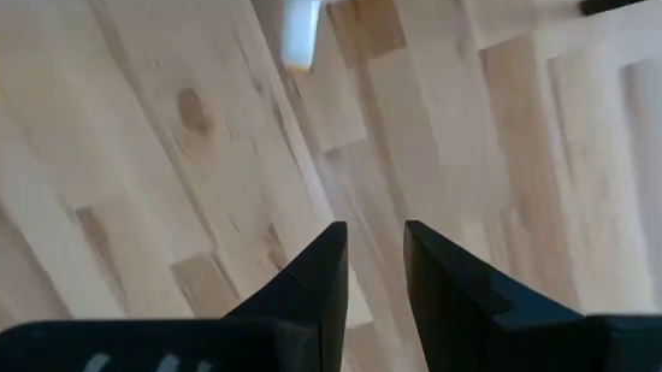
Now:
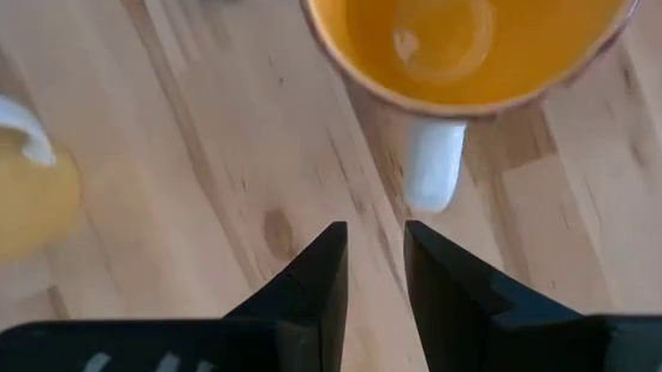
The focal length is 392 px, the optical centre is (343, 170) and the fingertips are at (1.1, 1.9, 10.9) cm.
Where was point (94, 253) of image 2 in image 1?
[14, 130]
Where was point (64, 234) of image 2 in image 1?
out of view
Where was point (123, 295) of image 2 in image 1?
[48, 173]
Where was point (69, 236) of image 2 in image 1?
out of view
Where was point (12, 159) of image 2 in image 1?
out of view
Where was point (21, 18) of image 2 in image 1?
out of view
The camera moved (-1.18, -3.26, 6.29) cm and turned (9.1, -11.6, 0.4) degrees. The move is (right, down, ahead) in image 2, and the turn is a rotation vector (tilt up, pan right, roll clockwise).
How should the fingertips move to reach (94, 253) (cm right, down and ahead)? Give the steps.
Same point in image 1: (14, 130)
Lens distortion: small
Without the rotation = (14, 130) rotated by (-9.1, 11.6, -0.4) degrees = (132, 195)
Shift in y = 195 - 253 = -58 px
Pixels from centre = 195 - 170 = 25 px
Depth = (focal length * move down - pixels from centre * move ahead) / shift = (392 * (-3.26) - 25 * 6.29) / (-58) = (-1277.92 - 157.25) / (-58) = -1435.17 / (-58) = 24.7 cm
Right of the camera ≈ -15.9 cm
Down from the camera ≈ 5.3 cm
From the fingertips = (right, down, depth) - fingertips = (-15.9, 5.3, 24.7) - (1.1, 1.9, 10.9) = (-17.0, 3.4, 13.8) cm
Between the fingers? no
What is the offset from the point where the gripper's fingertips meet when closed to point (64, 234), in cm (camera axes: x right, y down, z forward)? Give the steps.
Same point in image 1: out of view, so can't triangulate
Depth ≈ 24.3 cm
Right of the camera ≈ -17.6 cm
Down from the camera ≈ 4.0 cm
From the fingertips = (right, down, depth) - fingertips = (-17.6, 4.0, 24.3) - (1.1, 1.9, 10.9) = (-18.7, 2.1, 13.4) cm
Between the fingers? no
